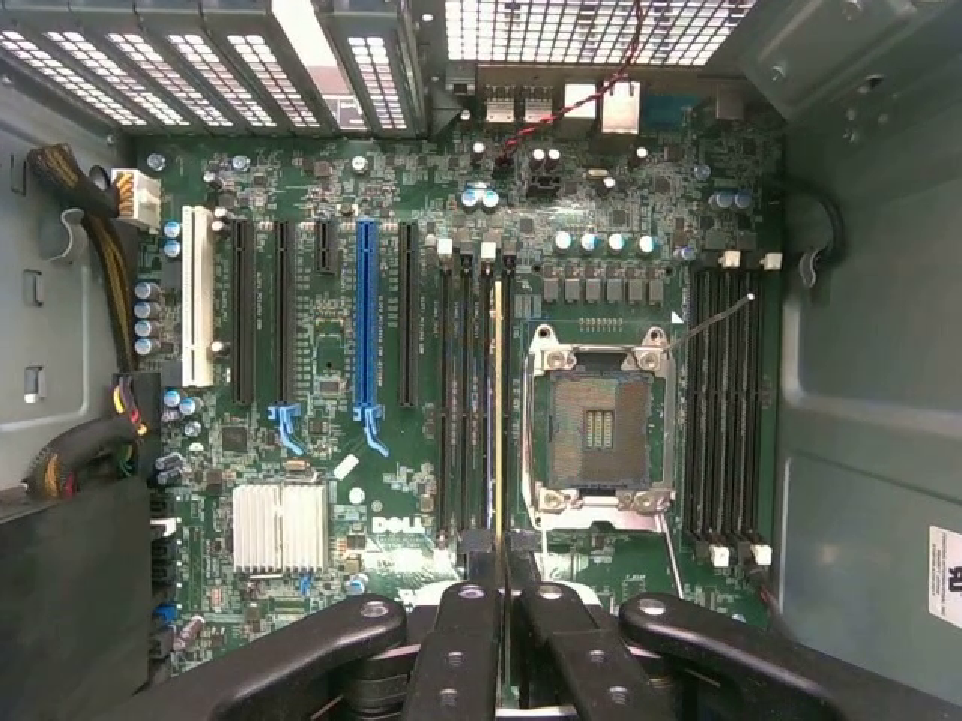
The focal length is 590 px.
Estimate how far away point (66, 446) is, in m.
0.23
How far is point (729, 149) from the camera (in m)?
0.29
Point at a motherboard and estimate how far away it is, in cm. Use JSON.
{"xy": [426, 349], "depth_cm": 29.5}
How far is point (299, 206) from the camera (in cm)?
29.2
